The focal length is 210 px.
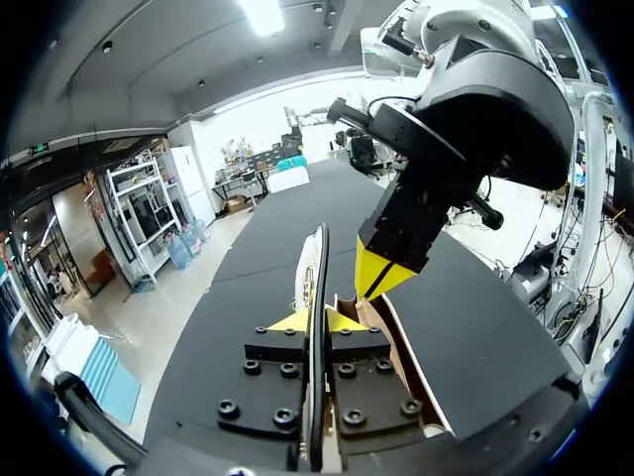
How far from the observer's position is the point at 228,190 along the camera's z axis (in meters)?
5.049

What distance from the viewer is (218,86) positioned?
12.495 feet

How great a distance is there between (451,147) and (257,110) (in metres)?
5.808

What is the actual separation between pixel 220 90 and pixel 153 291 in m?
4.682

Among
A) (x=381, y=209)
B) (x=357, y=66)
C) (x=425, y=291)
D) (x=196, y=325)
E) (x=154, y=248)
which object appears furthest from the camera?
(x=357, y=66)

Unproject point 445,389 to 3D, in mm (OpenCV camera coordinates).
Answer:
(165, 197, 177)

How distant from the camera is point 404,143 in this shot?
0.322 feet

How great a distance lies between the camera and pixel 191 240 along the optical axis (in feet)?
10.103

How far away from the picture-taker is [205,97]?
12.646ft

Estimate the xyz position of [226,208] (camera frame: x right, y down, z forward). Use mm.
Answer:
(-2357, -711, 5080)

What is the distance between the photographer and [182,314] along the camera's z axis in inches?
69.06

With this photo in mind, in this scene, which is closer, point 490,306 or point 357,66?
point 490,306

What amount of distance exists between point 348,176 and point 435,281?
1174 millimetres

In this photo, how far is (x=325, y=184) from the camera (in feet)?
4.403

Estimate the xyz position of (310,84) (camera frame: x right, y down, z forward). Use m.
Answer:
(-0.168, -4.004, 4.510)

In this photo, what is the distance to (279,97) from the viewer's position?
14.952 ft

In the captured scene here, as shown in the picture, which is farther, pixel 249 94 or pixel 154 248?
pixel 249 94

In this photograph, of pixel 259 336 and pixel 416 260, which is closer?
pixel 259 336

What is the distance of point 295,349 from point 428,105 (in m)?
0.127

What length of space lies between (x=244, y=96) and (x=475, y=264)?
18.602 ft

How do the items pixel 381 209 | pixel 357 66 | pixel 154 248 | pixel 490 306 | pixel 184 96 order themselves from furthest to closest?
pixel 357 66, pixel 184 96, pixel 154 248, pixel 490 306, pixel 381 209

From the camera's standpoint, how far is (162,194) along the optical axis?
3200 millimetres

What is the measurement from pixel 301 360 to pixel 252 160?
17.783ft
